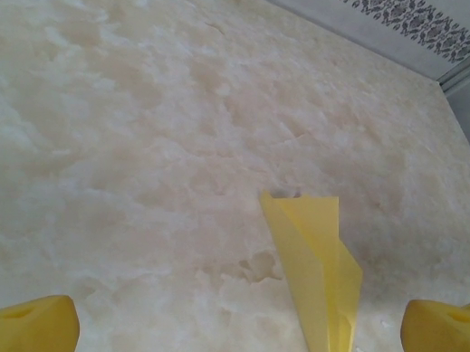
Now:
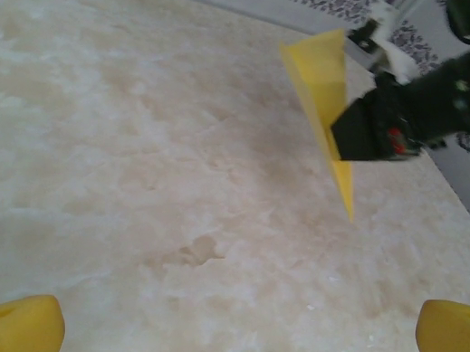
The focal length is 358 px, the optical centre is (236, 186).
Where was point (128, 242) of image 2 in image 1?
[191, 245]
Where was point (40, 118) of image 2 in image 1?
[128, 104]
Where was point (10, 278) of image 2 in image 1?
[77, 258]
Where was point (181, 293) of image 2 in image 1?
[234, 308]
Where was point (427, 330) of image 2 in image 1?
on the gripper
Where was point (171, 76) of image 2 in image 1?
[255, 82]
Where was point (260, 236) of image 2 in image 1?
hidden
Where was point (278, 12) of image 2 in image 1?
[366, 34]
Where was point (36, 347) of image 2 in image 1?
on the gripper
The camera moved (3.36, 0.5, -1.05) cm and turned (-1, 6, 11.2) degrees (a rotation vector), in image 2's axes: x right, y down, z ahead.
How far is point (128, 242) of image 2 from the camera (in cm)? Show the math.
In image 1: (191, 245)
Lens distortion: small
With the camera's turn undone = (191, 245) rotated by (1, -6, -11.2) degrees = (165, 251)
Shift in x = 165 - 128 = 37 px
Pixels from centre = 165 - 236 = -71 px
Depth = (focal length * move right - pixels from centre * move ahead) / shift = (358 * 3.36 - (-71) * (-1.05)) / 37 = (1202.88 - 74.55) / 37 = 1128.33 / 37 = 30.5 cm
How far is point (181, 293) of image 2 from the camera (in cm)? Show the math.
In image 1: (234, 308)
Lens distortion: small
With the camera's turn undone = (234, 308) rotated by (1, -6, -11.2) degrees = (220, 303)
Shift in x = 220 - 181 = 39 px
Pixels from centre = 220 - 236 = -16 px
Depth = (focal length * move right - pixels from centre * move ahead) / shift = (358 * 3.36 - (-16) * (-1.05)) / 39 = (1202.88 - 16.8) / 39 = 1186.08 / 39 = 30.4 cm
